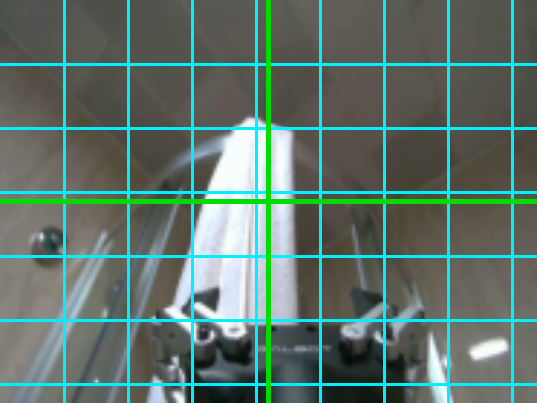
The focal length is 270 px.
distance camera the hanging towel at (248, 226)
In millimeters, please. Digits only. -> 492
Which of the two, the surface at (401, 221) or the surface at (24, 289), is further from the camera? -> surface at (401, 221)
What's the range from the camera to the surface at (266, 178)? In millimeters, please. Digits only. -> 604
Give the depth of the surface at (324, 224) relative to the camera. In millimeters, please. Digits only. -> 1359
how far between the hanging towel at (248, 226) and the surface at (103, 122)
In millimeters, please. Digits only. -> 1004
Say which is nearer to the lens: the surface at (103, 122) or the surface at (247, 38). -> surface at (247, 38)
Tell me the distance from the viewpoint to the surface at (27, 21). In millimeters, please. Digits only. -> 981
